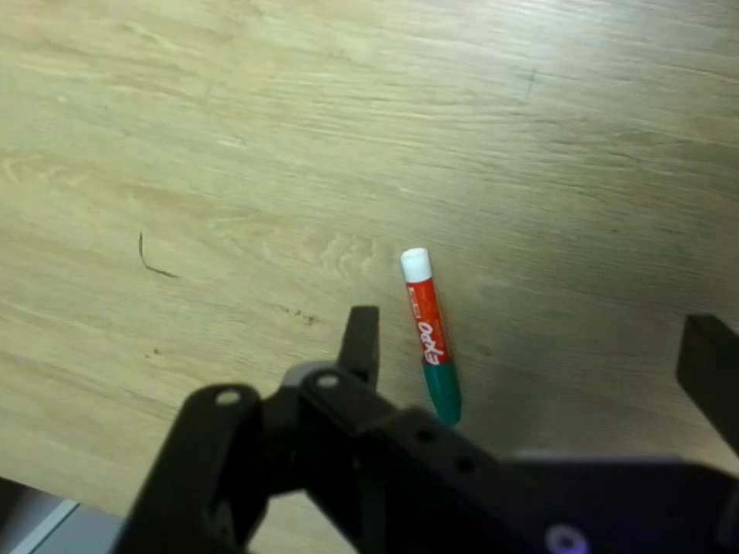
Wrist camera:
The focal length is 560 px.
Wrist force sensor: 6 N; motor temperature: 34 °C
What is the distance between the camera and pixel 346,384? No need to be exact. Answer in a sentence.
Seen from the camera, pixel 346,384 lies at a depth of 12 cm.

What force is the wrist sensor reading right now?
The wrist force sensor is reading 6 N.

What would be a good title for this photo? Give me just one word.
Marker

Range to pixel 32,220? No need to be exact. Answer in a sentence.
Pixel 32,220 has a depth from the camera of 43 cm.

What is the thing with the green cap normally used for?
Writing on whiteboards

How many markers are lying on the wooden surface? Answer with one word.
One

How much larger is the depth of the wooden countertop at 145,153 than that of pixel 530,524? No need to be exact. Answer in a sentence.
From the viewpoint, the wooden countertop at 145,153 is farther than pixel 530,524 by approximately 31 cm.

